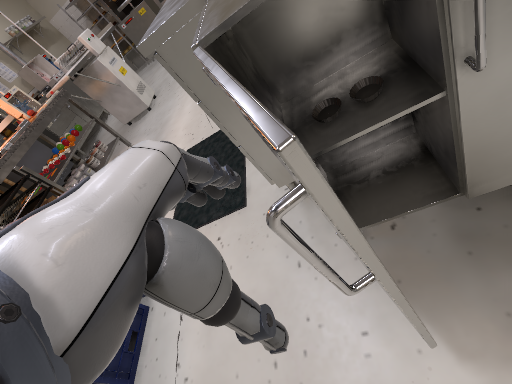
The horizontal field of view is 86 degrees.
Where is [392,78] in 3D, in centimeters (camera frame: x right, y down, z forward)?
(33.8, -28.1, 67.5)

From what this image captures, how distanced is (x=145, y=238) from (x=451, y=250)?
39.33 inches

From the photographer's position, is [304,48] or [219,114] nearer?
[304,48]

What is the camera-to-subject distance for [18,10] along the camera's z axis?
4953mm

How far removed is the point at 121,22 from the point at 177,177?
628.3 cm

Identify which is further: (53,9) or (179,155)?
(53,9)

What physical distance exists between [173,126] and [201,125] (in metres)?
0.541

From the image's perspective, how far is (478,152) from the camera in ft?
2.163

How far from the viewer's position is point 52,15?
5365mm

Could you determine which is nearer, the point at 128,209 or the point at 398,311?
the point at 128,209

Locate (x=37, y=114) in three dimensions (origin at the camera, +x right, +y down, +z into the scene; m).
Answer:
(-1.912, -0.678, 2.385)

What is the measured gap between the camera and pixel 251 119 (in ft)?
0.728

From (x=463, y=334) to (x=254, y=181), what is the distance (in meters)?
1.107

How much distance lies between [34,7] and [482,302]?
7692mm

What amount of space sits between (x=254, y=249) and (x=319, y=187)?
43.78 inches

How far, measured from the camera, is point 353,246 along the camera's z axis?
0.277 meters

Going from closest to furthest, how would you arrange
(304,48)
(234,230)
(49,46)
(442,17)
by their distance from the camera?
(442,17) < (304,48) < (234,230) < (49,46)

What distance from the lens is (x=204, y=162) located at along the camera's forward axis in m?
0.165

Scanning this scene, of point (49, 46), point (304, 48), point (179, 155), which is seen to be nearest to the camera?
point (179, 155)

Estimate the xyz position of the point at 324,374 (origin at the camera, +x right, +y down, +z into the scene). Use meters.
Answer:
(0.213, 0.567, 0.847)

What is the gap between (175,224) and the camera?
3.96 inches

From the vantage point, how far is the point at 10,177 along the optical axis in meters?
3.535

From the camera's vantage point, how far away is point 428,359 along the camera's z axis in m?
0.732
